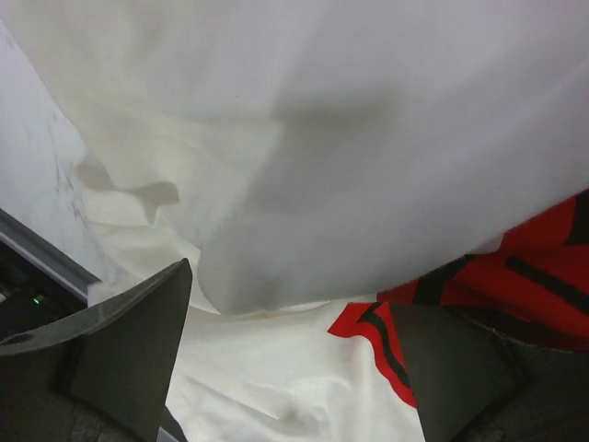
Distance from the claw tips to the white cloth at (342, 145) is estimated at six centimetres.
